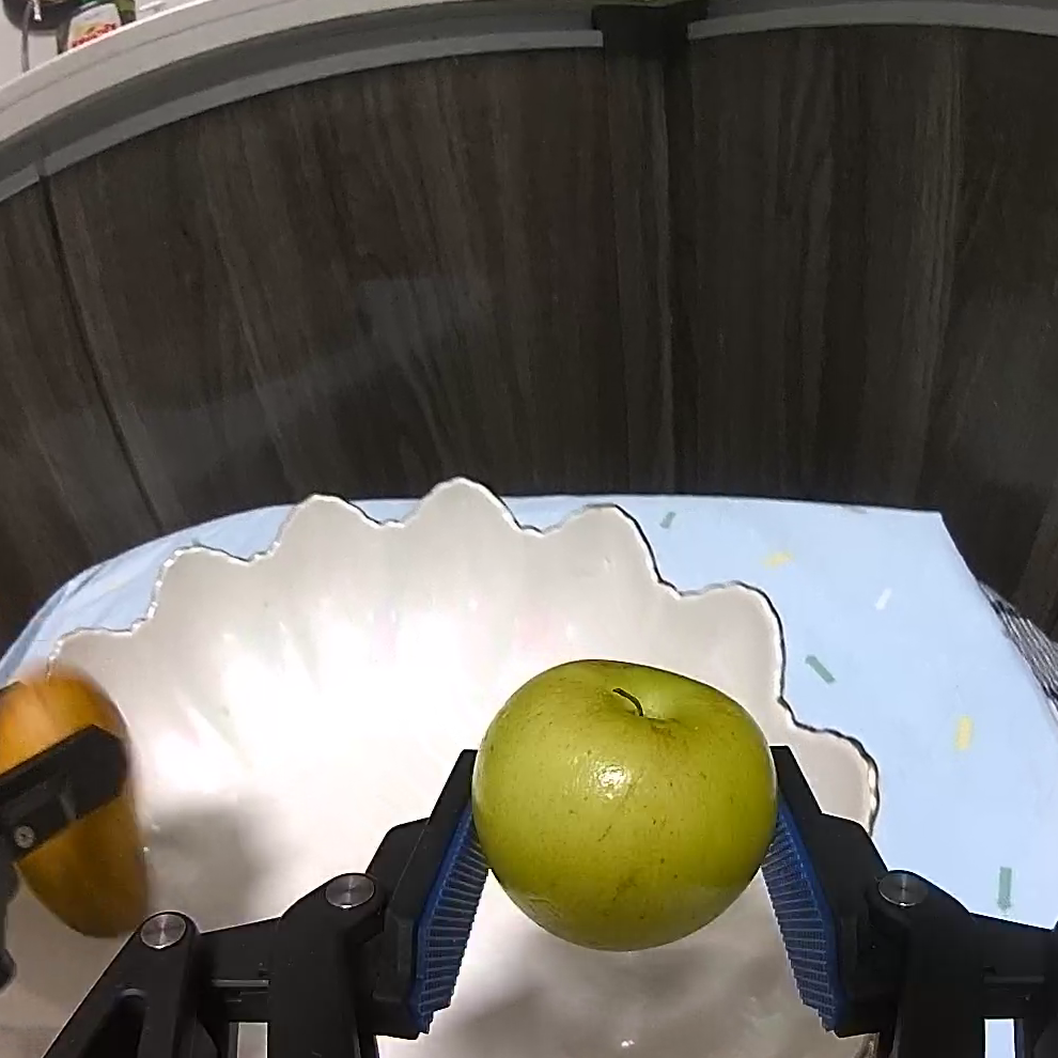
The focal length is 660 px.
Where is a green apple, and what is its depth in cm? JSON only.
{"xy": [622, 788], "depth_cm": 8.2}
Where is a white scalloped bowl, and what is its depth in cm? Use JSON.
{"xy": [301, 696], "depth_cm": 24.0}
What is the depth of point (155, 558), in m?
0.340
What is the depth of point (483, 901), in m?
0.186
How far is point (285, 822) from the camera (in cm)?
20.8
